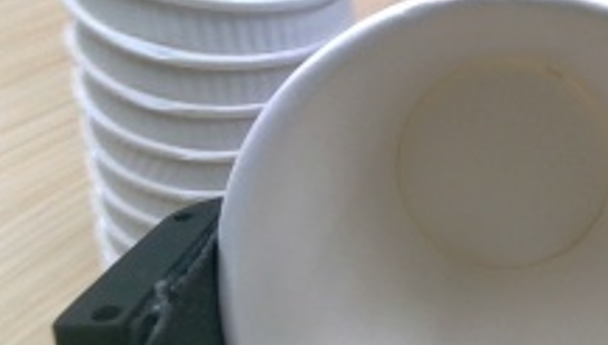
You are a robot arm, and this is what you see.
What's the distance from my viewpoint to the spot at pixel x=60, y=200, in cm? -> 31.0 centimetres.
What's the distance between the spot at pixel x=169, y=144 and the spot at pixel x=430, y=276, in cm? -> 8.5 centimetres.
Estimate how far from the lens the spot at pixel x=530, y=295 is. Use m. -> 0.118 metres.
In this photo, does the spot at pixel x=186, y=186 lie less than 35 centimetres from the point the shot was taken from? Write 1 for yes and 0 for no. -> 1
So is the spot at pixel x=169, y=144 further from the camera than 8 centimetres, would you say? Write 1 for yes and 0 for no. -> 1
